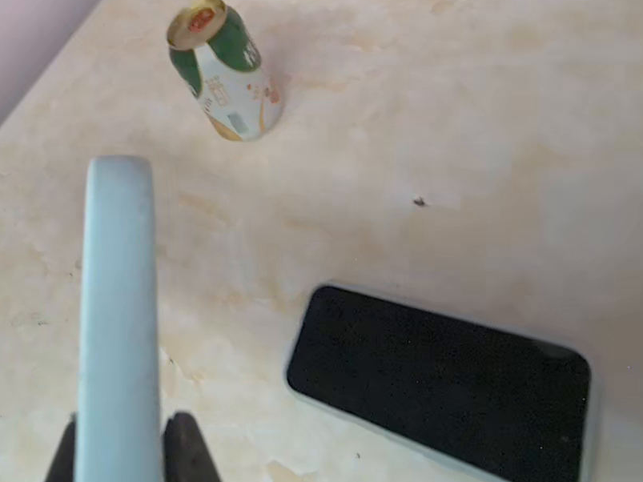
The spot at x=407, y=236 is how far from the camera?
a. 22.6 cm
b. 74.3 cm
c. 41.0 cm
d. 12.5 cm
c
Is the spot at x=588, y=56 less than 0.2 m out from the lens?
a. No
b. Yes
a
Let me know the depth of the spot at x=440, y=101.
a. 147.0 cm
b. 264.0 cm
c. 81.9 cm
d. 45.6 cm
d
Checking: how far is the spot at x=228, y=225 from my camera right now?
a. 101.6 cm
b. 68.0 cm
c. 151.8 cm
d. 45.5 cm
d
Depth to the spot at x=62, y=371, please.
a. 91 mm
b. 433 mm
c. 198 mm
b
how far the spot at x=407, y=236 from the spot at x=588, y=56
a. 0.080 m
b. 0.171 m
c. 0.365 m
b
